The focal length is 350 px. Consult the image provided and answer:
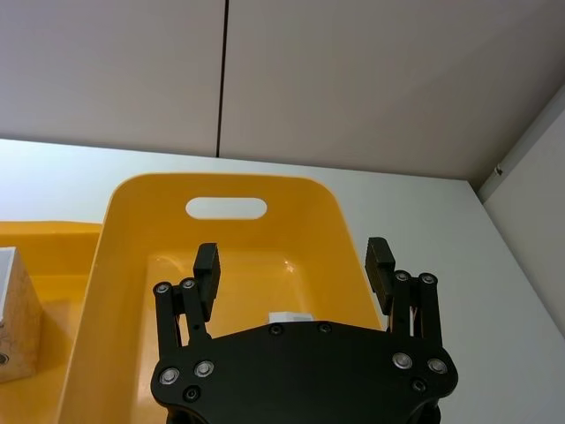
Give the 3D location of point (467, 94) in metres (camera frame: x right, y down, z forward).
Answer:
(0.252, -0.159, 0.474)

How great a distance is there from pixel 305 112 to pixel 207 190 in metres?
0.21

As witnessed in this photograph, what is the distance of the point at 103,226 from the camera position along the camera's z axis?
259mm

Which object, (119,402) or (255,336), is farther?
(119,402)

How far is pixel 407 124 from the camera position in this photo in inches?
19.92

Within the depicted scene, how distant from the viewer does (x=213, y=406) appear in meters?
0.10

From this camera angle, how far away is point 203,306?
143 millimetres

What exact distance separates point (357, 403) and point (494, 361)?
0.40 m

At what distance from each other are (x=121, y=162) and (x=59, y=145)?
8.3cm

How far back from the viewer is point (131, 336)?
0.986 ft

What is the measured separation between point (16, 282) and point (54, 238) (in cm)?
6.8

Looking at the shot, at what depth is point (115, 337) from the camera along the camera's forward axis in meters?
0.26

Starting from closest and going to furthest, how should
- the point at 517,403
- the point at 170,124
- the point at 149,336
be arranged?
the point at 149,336
the point at 517,403
the point at 170,124

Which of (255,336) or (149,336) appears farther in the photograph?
(149,336)

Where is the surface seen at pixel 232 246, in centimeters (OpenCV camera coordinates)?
(-5.9, 4.2, 39.9)

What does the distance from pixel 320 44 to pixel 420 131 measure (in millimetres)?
216

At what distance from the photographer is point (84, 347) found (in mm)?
202

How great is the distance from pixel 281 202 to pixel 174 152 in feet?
0.75

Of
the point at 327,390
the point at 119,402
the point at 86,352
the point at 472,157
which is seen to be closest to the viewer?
the point at 327,390

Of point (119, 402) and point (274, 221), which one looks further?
point (274, 221)

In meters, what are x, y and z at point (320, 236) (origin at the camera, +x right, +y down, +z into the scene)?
(0.037, 0.027, 0.361)

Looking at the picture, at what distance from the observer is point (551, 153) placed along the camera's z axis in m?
0.50

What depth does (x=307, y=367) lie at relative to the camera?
0.350 ft
